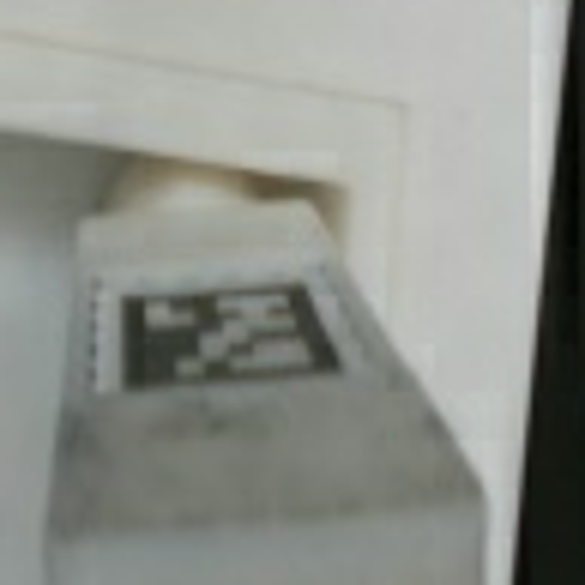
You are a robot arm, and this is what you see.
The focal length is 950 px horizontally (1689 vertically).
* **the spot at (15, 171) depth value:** 0.147 m.
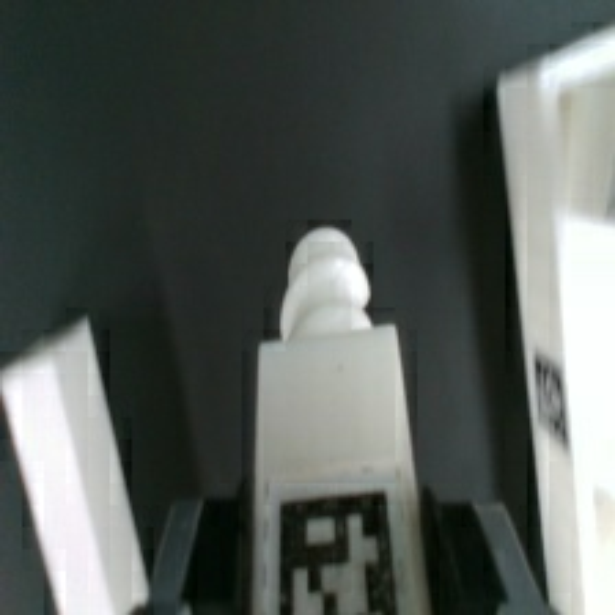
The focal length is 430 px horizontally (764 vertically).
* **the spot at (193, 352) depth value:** 0.192 m.
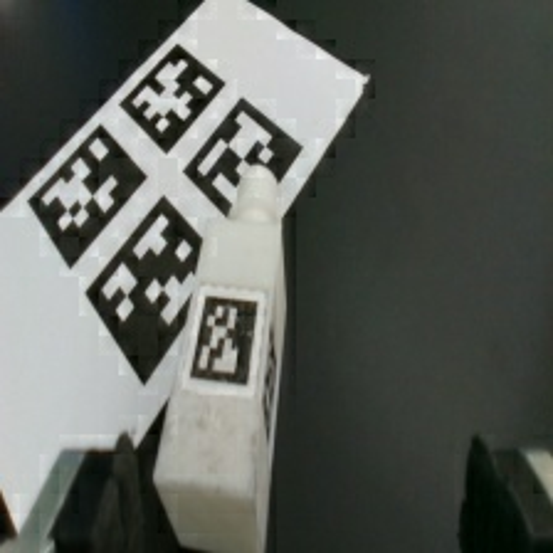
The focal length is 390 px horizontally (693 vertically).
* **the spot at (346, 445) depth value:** 0.146 m.
